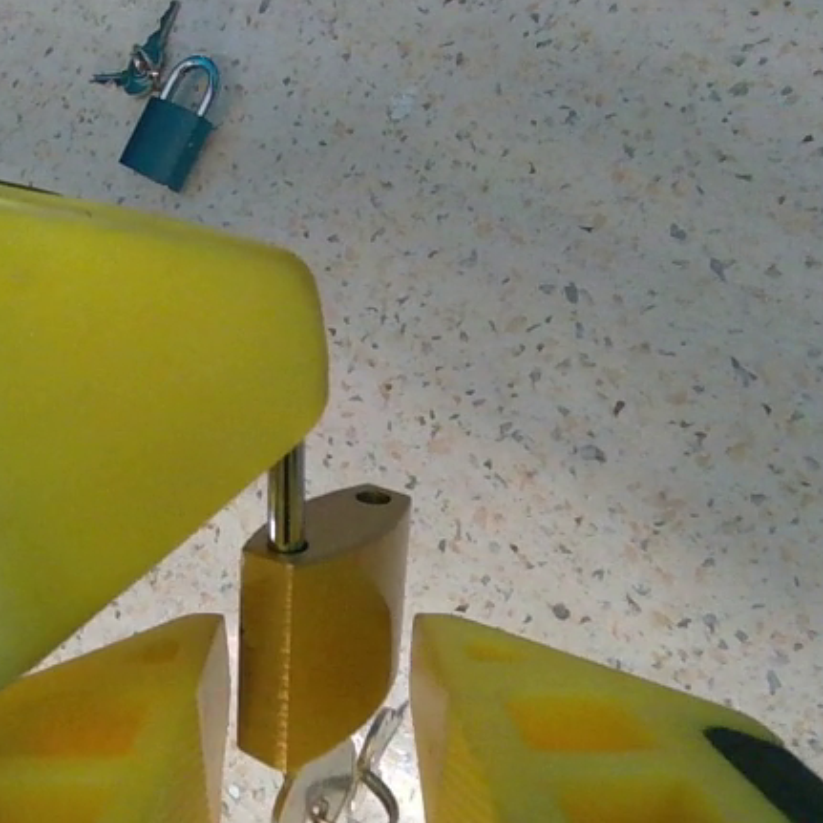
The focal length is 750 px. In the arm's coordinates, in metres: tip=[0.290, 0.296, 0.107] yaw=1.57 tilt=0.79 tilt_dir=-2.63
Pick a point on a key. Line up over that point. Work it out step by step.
Key: at (151, 54)
Where the gripper would land: (319, 651)
Gap right in the image: about -0.102 m
Gap up in the image: about 0.172 m
Image right, in the arm's axes = (cos(yaw), sin(yaw)) = (cos(1.57), sin(1.57)) = (0.001, 1.000)
Image up, in the arm's axes = (-sin(yaw), cos(yaw)) = (-1.000, 0.001)
Move = gap right * image right + gap up * image up = -0.102 * (0.001, 1.000) + 0.172 * (-1.000, 0.001) = (-0.172, -0.102) m
Target = tip + move = (0.290, 0.296) + (-0.172, -0.102) = (0.118, 0.194) m
Distance to move = sqrt((-0.172)^2 + (-0.102)^2) = 0.200 m
Lined up already (within 0.02 m)? 0.200 >= 0.02, so no
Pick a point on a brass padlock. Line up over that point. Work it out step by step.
Brass padlock: at (325, 596)
Where the gripper would land: (319, 651)
Gap right in the image: about 0.004 m
Gap up in the image: about 0.007 m
Image right, in the arm's axes = (cos(yaw), sin(yaw)) = (cos(1.57), sin(1.57)) = (0.001, 1.000)
Image up, in the arm's axes = (-sin(yaw), cos(yaw)) = (-1.000, 0.001)
Move = gap right * image right + gap up * image up = 0.004 * (0.001, 1.000) + 0.007 * (-1.000, 0.001) = (-0.007, 0.004) m
Target = tip + move = (0.290, 0.296) + (-0.007, 0.004) = (0.283, 0.300) m
Distance to move = sqrt((-0.007)^2 + 0.004^2) = 0.008 m
Lined up already (within 0.02 m)? 0.008 < 0.02, so yes
